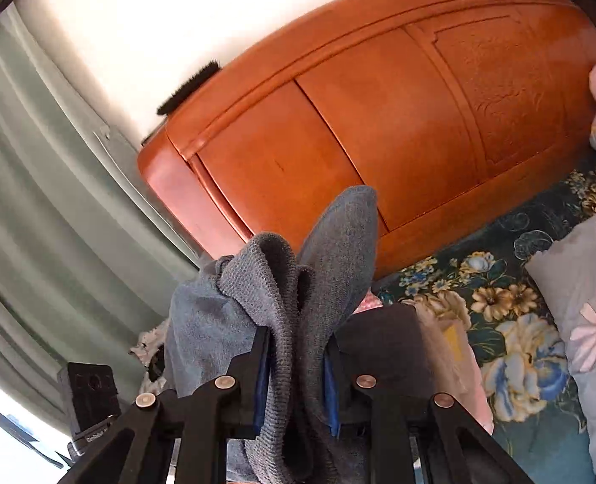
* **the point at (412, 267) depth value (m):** 0.584
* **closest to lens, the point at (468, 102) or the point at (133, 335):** point at (468, 102)
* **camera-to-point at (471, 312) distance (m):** 0.412
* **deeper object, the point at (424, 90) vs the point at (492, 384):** point at (424, 90)
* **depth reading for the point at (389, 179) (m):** 0.495
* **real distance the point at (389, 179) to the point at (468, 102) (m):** 0.250
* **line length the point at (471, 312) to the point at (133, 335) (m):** 1.222
